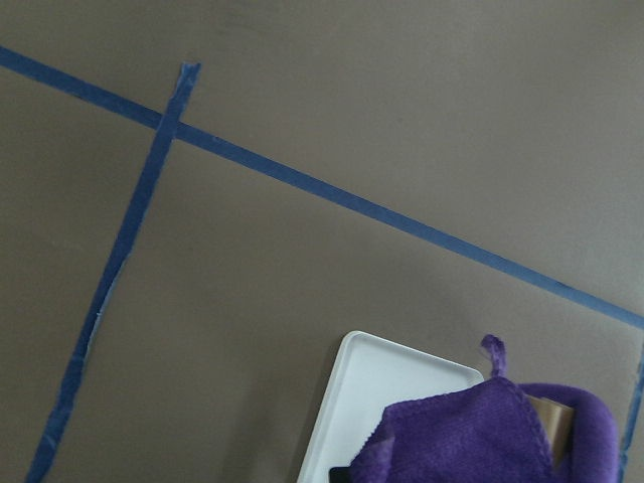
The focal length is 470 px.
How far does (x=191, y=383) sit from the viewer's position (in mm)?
270

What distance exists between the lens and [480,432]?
0.174 meters

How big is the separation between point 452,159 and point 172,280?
0.666 feet

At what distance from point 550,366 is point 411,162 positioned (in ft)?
0.616

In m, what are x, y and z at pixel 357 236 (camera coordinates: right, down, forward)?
(0.023, -0.005, 0.304)

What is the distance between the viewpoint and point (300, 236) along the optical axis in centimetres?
29.1

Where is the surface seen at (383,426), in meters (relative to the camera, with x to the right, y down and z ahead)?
(0.024, 0.073, 0.187)

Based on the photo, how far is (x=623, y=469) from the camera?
0.372 meters

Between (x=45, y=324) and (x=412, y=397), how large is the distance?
0.225 meters

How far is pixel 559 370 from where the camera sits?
13.91 inches

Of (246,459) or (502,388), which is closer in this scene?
(502,388)

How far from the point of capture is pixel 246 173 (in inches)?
11.08

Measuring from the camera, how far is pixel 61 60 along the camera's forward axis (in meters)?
0.250

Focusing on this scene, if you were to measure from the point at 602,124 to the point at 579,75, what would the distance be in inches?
1.70

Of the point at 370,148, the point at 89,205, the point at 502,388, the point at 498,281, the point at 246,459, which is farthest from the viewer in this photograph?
the point at 498,281

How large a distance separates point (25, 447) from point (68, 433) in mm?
21

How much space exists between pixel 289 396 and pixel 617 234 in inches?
11.45

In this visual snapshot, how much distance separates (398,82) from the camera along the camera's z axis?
12.40 inches

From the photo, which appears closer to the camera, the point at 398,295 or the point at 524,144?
the point at 398,295

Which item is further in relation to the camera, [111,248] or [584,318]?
[584,318]

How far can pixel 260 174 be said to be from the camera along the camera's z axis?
285 mm

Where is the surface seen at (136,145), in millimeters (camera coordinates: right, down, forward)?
(-104, -55, 261)

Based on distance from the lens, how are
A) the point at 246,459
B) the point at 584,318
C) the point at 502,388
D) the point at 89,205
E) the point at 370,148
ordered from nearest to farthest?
1. the point at 502,388
2. the point at 89,205
3. the point at 246,459
4. the point at 370,148
5. the point at 584,318
